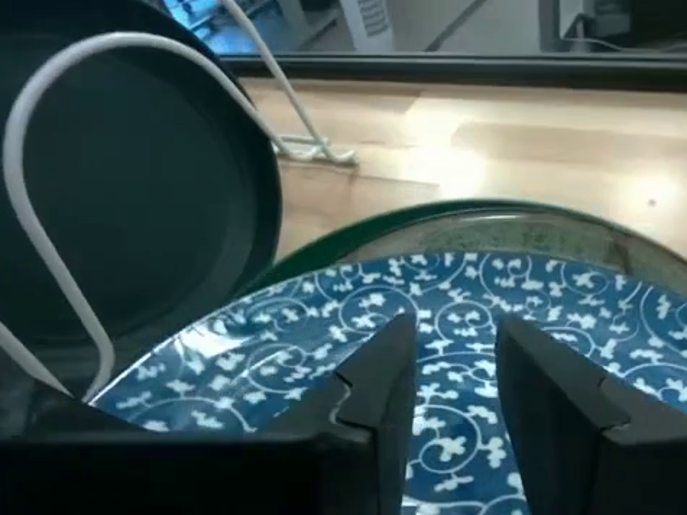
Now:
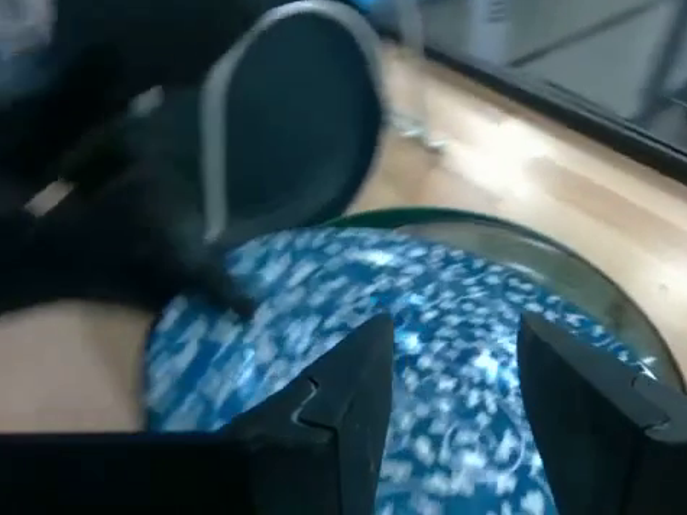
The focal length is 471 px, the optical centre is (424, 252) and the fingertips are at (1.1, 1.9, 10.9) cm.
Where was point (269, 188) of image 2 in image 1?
[159, 283]
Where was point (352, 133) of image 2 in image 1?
[241, 178]
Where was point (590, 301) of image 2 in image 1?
[588, 253]
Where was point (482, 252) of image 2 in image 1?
[445, 247]
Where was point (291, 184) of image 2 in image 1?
[191, 264]
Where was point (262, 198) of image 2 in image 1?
[153, 302]
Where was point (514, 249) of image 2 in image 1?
[474, 232]
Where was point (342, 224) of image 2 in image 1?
[268, 282]
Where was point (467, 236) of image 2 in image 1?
[414, 238]
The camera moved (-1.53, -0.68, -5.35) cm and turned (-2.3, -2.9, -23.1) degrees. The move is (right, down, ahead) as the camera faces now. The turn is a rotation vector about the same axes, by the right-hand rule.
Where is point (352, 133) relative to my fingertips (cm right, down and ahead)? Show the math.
Same point in image 1: (241, 178)
Lens distortion: small
Without the rotation = (241, 178) rotated by (2.3, 2.9, 23.1) degrees = (312, 99)
Shift in x = 312 − 352 = -40 px
Pixels from centre = 312 − 424 = -112 px
Depth = (focal length × move right − pixels from centre × move ahead) / shift = (471 × (-1.53) − (-112) × (-5.35)) / (-40) = (-720.63 − 599.2) / (-40) = -1319.83 / (-40) = 33.0 cm
Right of the camera = (x − centre x) × depth / focal length = (352 − 424) × 33.0 / 471 = -5.0 cm
Down from the camera = (y − centre y) × depth / focal length = (133 − 252) × 33.0 / 471 = -8.3 cm
Offset = (right, down, depth) − fingertips = (-5.0, -8.3, 33.0) − (1.1, 1.9, 10.9) = (-6.1, -10.2, 22.1) cm
Between the fingers? no
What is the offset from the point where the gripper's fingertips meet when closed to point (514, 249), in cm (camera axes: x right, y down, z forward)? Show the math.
Same point in image 1: (474, 232)
Lens distortion: small
Without the rotation = (474, 232) rotated by (2.3, 2.9, 23.1) degrees = (505, 240)
Shift in x = 505 − 514 = -9 px, too small to triangulate
Depth by eye ≈ 28.2 cm
Right of the camera = (x − centre x) × depth / focal length = (514 − 424) × 28.2 / 471 = 5.4 cm
Down from the camera = (y − centre y) × depth / focal length = (249 − 252) × 28.2 / 471 = -0.2 cm
Offset = (right, down, depth) − fingertips = (5.4, -0.2, 28.2) − (1.1, 1.9, 10.9) = (4.3, -2.1, 17.3) cm
Between the fingers? no
